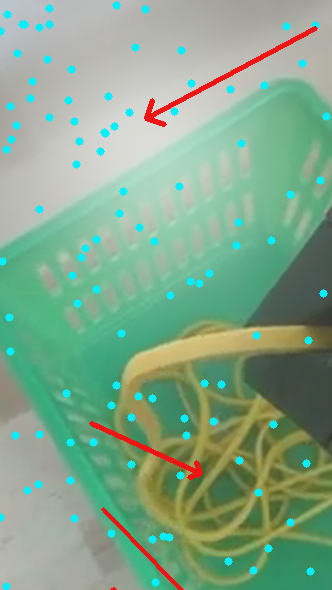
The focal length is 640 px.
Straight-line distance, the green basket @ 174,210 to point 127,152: 7.3 cm.
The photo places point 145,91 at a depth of 27.9 cm.
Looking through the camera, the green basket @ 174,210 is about 20.5 cm away.
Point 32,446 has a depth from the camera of 22.6 cm.
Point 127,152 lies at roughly 27.0 cm from the camera.
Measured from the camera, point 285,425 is 20.6 cm away.
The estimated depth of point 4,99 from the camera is 28.2 cm.
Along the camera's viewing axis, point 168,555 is 17.2 cm out.
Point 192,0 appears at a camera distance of 29.3 cm.
